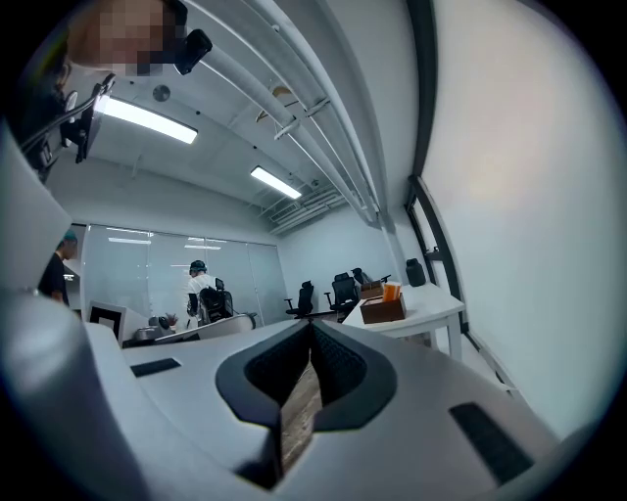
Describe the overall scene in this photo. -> This is a fisheye view of a bright office with white walls, exposed ceiling pipes and glass panels along the back. A person in a cap and light top is by a black office chair, and another person stands at the left. There are more black office chairs and a white table holding a brown box with orange items, while a gripper with dark jaws fills the foreground.
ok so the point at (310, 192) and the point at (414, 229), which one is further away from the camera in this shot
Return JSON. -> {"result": "point at (310, 192)"}
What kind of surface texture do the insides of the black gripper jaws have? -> A textured, ridged or mesh-like pattern
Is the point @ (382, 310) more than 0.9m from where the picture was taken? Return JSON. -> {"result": false}
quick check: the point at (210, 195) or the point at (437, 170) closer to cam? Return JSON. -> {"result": "point at (437, 170)"}
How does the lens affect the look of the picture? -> Fisheye distortion with dark, rounded corners
